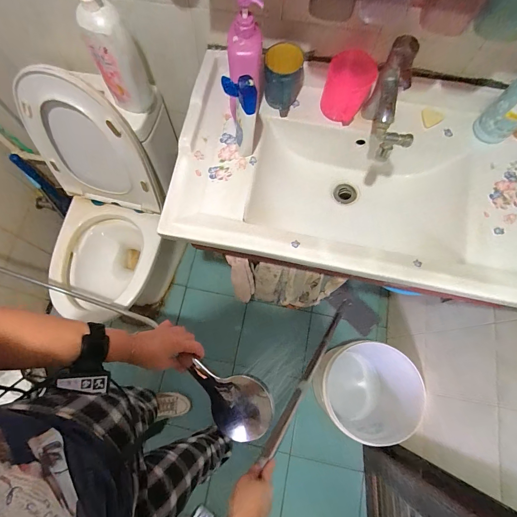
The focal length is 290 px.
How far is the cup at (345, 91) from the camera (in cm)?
64.3
